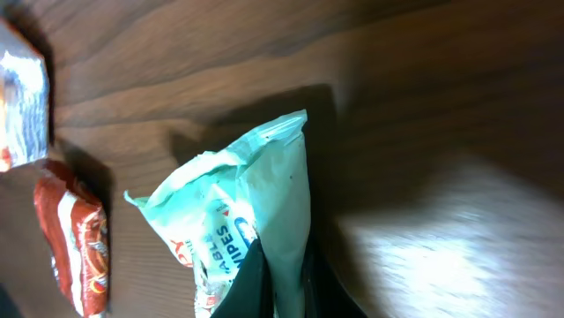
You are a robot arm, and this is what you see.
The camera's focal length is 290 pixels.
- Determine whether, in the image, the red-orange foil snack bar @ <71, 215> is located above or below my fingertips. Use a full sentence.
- In the image, the red-orange foil snack bar @ <71, 215> is above the fingertips.
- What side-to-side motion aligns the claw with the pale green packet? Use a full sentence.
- The lateral shift required before the jaws line up with the pale green packet is 9 mm to the left.
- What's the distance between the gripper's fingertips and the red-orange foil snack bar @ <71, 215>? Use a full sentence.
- The gap between the jaw tips and the red-orange foil snack bar @ <71, 215> is about 138 mm.
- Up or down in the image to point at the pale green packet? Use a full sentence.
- Judging by the wrist camera, the tool tip reaches alignment with the pale green packet by moving up.
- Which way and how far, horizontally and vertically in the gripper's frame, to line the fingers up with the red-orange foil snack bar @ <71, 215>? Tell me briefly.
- You'd move 120 mm to the left and 27 mm down.
